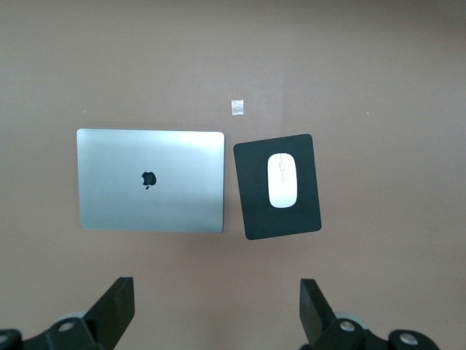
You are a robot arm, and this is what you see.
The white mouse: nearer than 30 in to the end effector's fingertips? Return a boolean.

true

